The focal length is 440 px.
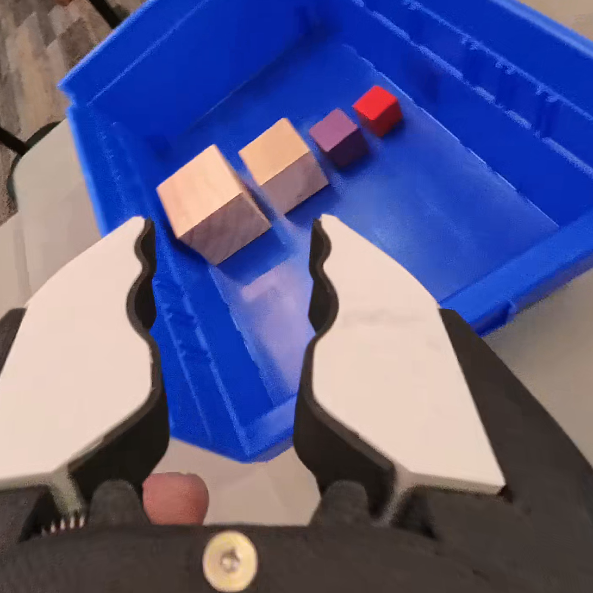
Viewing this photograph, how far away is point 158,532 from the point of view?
0.172ft

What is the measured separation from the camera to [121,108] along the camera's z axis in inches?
12.99

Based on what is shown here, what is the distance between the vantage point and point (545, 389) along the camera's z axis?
233 mm

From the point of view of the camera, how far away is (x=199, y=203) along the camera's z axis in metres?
0.275

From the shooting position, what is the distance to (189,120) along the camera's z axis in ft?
1.201

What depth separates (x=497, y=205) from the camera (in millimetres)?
261

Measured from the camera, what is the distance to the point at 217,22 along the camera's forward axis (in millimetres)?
314

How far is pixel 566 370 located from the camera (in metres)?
0.233

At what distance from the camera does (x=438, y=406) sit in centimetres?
7.7
